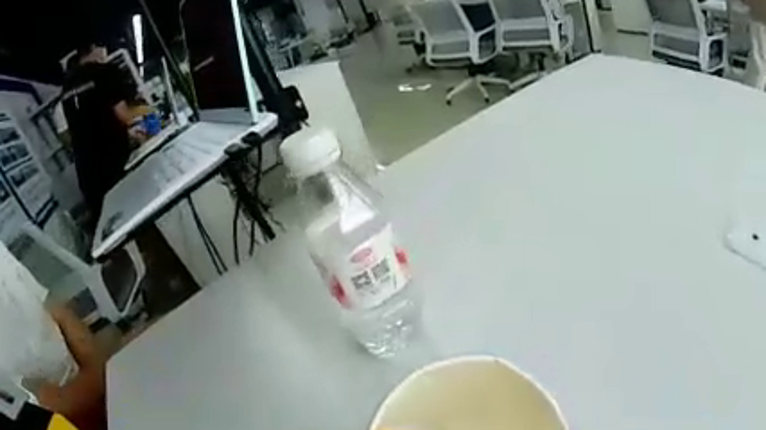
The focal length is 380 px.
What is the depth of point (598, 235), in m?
0.295
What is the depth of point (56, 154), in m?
3.288
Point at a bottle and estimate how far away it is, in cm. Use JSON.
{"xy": [357, 262], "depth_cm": 22.3}
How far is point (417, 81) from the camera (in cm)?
365.4
